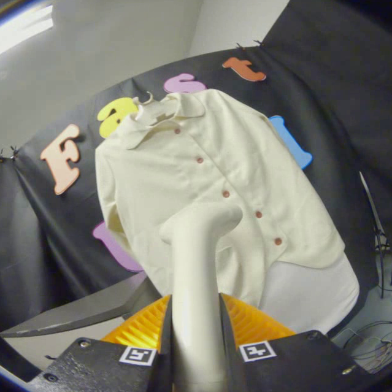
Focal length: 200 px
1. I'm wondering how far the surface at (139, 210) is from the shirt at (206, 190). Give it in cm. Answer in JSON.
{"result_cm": 14.4}
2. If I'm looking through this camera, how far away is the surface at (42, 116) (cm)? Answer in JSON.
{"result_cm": 139.1}
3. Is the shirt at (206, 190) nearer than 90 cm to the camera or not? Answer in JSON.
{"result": true}
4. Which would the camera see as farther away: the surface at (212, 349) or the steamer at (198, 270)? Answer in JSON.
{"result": "steamer at (198, 270)"}
